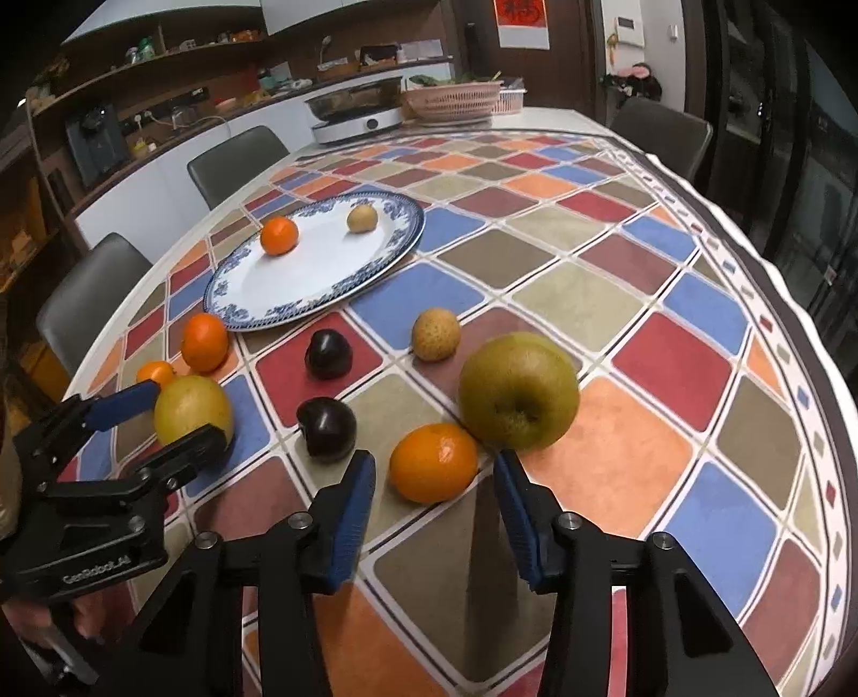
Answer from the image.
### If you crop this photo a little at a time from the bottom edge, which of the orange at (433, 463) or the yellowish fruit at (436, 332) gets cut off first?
the orange

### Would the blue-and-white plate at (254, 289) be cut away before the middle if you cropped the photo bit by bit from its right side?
no

